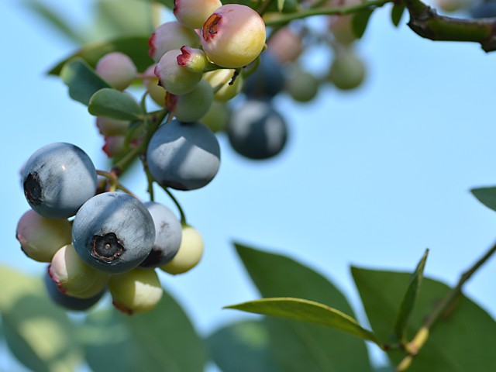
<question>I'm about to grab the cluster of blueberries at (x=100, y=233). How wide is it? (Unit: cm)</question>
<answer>Approximately 3.5 cm</answer>
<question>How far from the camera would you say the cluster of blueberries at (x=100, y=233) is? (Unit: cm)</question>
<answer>Approximately 24.3 cm</answer>
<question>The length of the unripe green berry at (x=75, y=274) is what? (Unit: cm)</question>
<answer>Approximately 1.1 cm</answer>
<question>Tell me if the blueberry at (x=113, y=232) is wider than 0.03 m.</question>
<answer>No</answer>
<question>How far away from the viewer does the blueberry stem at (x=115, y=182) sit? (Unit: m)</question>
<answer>Approximately 0.256 m</answer>
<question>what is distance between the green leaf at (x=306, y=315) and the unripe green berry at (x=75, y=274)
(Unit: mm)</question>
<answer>Approximately 48 mm</answer>
